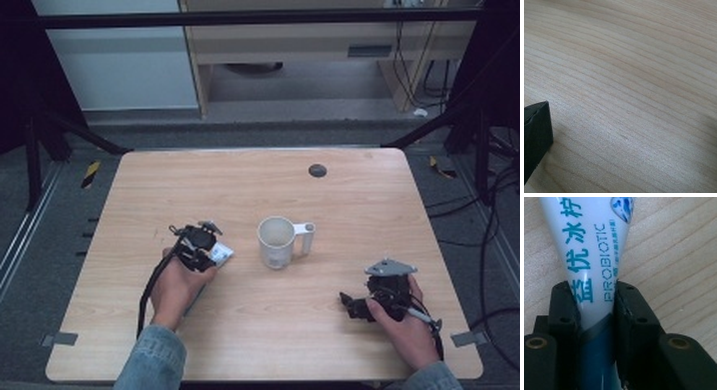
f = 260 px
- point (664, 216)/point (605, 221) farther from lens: Point (664, 216)
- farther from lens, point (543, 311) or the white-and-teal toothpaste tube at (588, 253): Point (543, 311)
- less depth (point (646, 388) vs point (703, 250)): Point (646, 388)
